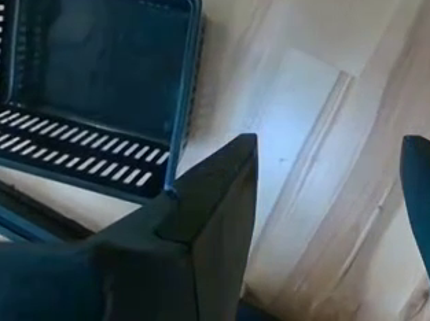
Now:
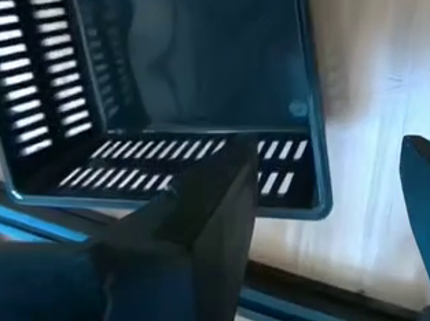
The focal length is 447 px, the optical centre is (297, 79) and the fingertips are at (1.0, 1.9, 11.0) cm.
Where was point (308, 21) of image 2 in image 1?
[192, 72]
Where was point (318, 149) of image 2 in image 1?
[172, 161]
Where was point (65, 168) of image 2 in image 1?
out of view
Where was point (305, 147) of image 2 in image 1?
[167, 157]
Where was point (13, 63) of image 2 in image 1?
out of view
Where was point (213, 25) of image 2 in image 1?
[123, 47]
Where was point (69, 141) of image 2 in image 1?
out of view
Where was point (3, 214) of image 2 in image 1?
out of view
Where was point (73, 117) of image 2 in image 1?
out of view
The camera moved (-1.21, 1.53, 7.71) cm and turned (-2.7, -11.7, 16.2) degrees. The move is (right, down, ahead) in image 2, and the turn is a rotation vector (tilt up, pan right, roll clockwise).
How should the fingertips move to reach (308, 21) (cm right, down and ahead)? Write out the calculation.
Match in image 1: (192, 72)
Lens distortion: small
With the camera's turn undone = (192, 72) rotated by (2.7, 11.7, -16.2) degrees = (283, 68)
Disparity in y = 68 - 21 = 47 px
Pixels from centre = 68 - 79 = -11 px
Depth = (focal length * move down - pixels from centre * move ahead) / disparity = (447 * 1.53 - (-11) * 7.71) / 47 = (683.91 - (-84.81)) / 47 = 768.72 / 47 = 16.4 cm
Right of the camera = (x - centre x) * depth / focal length = (308 - 297) * 16.4 / 447 = 0.4 cm
Down from the camera = (y - centre y) * depth / focal length = (21 - 79) * 16.4 / 447 = -2.1 cm
From the fingertips = (right, down, depth) - fingertips = (0.4, -2.1, 16.4) - (1.0, 1.9, 11.0) = (-0.6, -4.0, 5.4) cm
Would the fingertips close on that exact spot? no
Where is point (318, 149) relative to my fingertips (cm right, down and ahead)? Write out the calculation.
Match in image 1: (172, 161)
Lens distortion: small
With the camera's turn undone = (172, 161) rotated by (2.7, 11.7, -16.2) degrees = (289, 155)
Disparity in x = 289 - 318 = -29 px
Pixels from centre = 289 - 297 = -8 px
Depth = (focal length * move right - pixels from centre * move ahead) / disparity = (447 * (-1.21) - (-8) * 7.71) / (-29) = (-540.87 - (-61.68)) / (-29) = -479.19 / (-29) = 16.5 cm
Right of the camera = (x - centre x) * depth / focal length = (318 - 297) * 16.5 / 447 = 0.8 cm
Down from the camera = (y - centre y) * depth / focal length = (149 - 79) * 16.5 / 447 = 2.6 cm
From the fingertips = (right, down, depth) - fingertips = (0.8, 2.6, 16.5) - (1.0, 1.9, 11.0) = (-0.2, 0.7, 5.5) cm
Would the fingertips close on that exact spot? no
